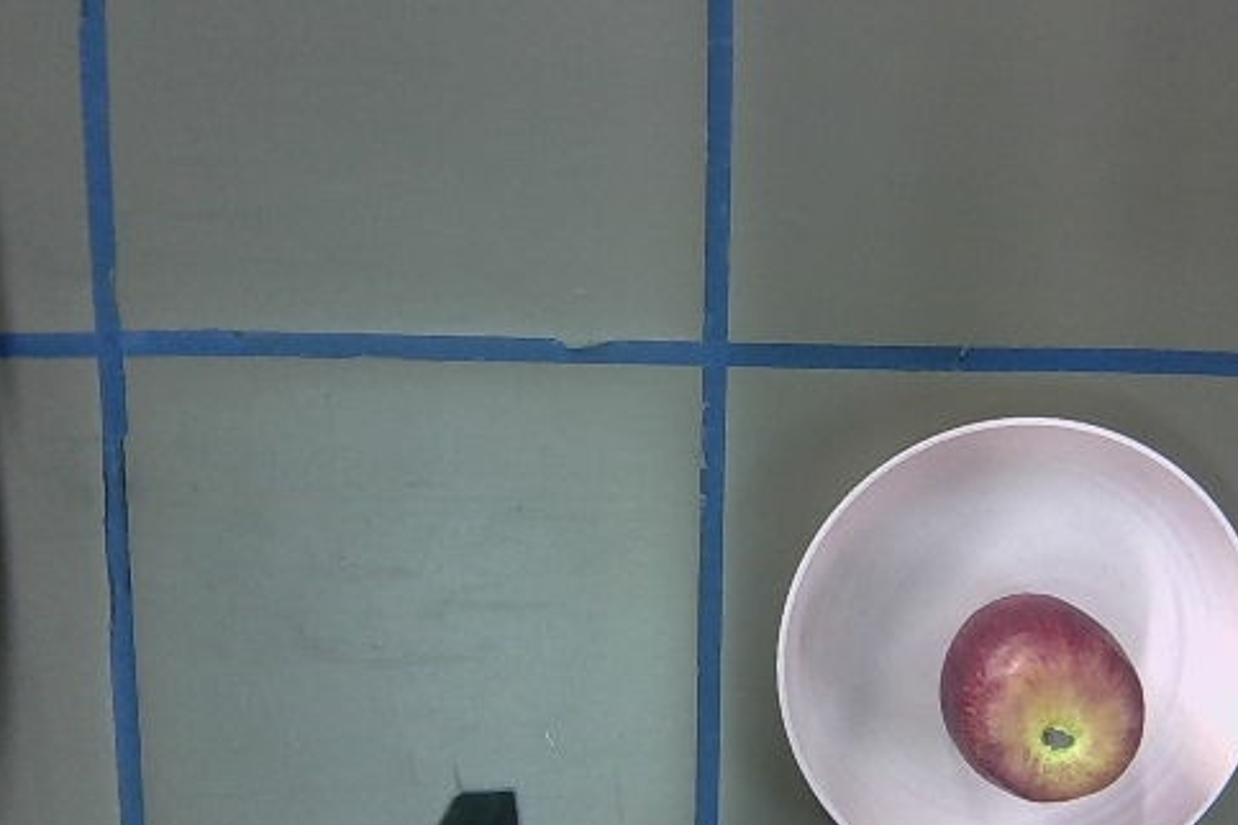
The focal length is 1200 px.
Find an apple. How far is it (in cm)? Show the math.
Position in the image: (1041, 687)
Edge pixels: (964, 624), (1116, 776)
Apparent size = √((1116 - 964)² + (776 - 624)²) = 215 px
True size ≈ 7.9 cm
Depth = focal length · true size / apparent size = 1200 · 7.9 / 215 = 44.1 cm
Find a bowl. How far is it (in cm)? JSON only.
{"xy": [1013, 506], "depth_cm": 48.7}
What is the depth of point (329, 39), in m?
0.458
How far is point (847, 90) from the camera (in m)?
0.469
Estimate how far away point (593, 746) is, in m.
0.500
